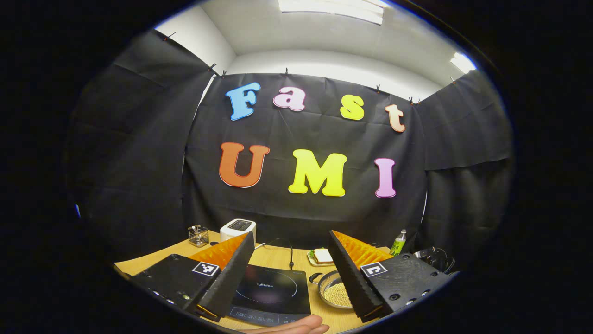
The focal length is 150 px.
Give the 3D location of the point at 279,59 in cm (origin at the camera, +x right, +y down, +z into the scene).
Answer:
(-23.8, -183.6, 158.9)

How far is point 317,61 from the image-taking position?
1528mm

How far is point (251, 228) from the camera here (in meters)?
0.665

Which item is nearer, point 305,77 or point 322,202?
point 322,202

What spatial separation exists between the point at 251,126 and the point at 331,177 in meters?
0.705

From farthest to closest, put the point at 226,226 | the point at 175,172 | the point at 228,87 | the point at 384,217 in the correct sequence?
the point at 228,87 > the point at 384,217 > the point at 175,172 > the point at 226,226

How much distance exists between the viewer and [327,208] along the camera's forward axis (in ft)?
3.065

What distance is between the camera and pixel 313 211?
3.043 ft

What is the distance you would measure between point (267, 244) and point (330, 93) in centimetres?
143.1

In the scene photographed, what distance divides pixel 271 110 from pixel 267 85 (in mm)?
322

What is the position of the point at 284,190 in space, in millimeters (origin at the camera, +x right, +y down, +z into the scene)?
(-72, 157, 952)

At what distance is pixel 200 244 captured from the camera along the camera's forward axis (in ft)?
1.770

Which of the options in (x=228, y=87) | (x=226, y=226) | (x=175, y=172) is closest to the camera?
(x=226, y=226)

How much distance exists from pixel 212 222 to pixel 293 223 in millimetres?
569

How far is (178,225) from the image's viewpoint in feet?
2.395

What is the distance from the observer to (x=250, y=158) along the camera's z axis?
3.161 ft

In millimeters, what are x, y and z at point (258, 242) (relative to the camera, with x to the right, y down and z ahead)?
(-251, 561, 868)

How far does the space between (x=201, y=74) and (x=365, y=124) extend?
1.521 m

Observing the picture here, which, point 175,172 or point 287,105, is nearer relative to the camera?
point 175,172

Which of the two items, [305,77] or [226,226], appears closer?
[226,226]

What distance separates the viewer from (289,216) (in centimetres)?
91.0

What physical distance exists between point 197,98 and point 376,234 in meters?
1.879

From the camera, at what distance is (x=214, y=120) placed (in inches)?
37.79
